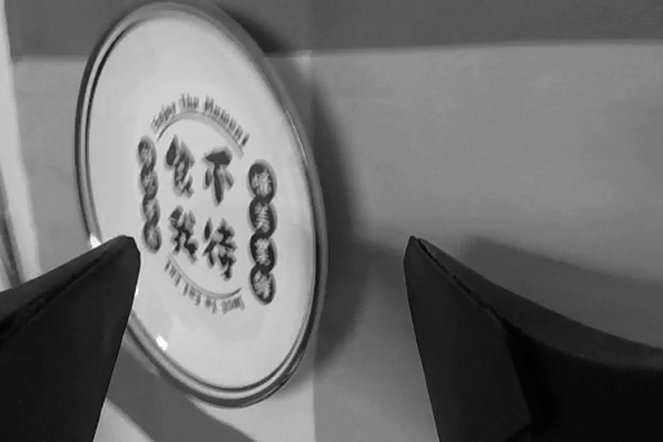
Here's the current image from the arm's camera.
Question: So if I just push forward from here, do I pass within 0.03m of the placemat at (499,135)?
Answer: no

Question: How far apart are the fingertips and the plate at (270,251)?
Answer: About 0.081m from the plate at (270,251).

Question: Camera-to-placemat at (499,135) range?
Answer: Around 0.153m.

